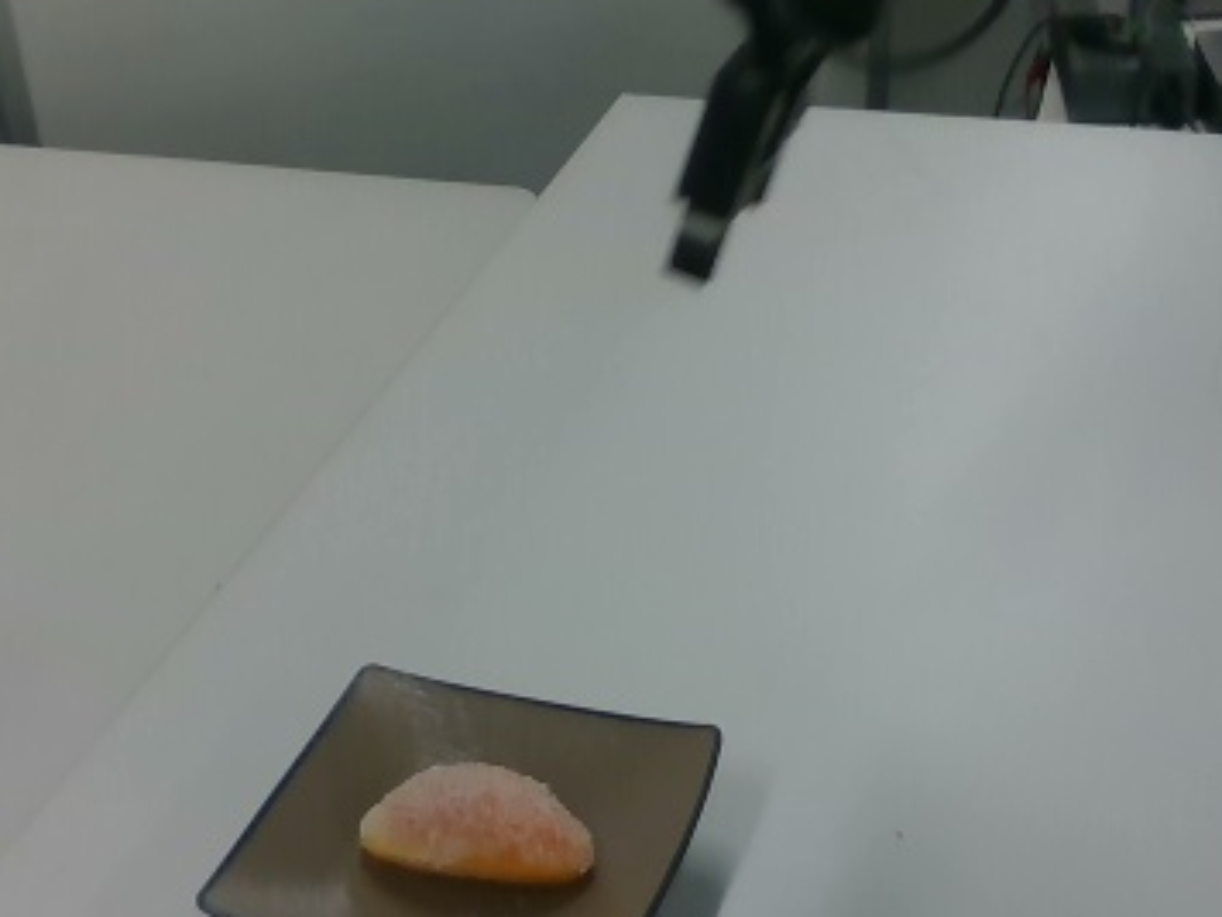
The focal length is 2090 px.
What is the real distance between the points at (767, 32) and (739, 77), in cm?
2.8
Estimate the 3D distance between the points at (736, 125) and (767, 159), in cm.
3.7
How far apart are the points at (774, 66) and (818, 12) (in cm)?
3.0
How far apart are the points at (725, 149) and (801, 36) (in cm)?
5.6
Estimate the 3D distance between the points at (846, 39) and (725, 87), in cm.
5.9
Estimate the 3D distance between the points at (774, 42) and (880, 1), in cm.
4.7
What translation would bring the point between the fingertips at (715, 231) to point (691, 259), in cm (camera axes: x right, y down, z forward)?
-1.5, 2.2, -4.8
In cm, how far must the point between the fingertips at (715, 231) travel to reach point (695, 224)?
6.2
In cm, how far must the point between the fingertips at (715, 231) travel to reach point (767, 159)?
7.7
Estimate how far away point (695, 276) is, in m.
0.938
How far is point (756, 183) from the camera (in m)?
1.002
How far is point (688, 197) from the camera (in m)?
0.891
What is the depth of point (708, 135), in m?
0.874
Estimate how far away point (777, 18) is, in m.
0.869
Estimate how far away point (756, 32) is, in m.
0.877
